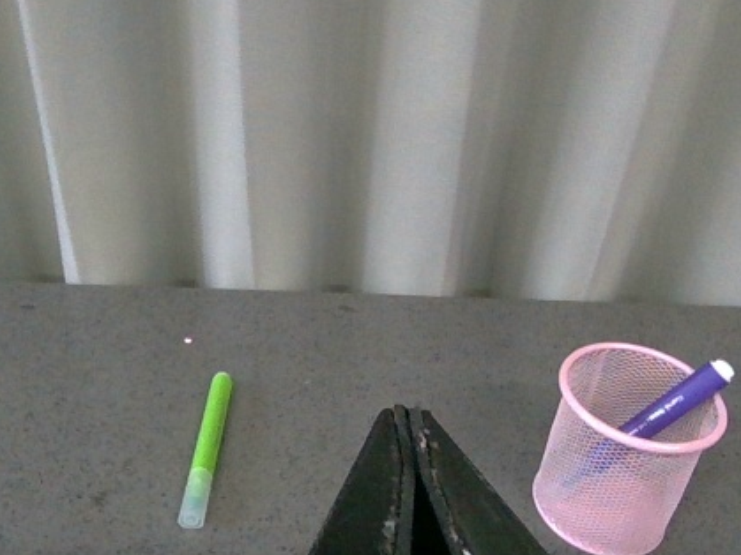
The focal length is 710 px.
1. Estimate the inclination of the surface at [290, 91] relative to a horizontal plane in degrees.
86°.
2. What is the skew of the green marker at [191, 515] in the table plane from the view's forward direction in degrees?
3°.
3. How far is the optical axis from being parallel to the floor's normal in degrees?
60°.
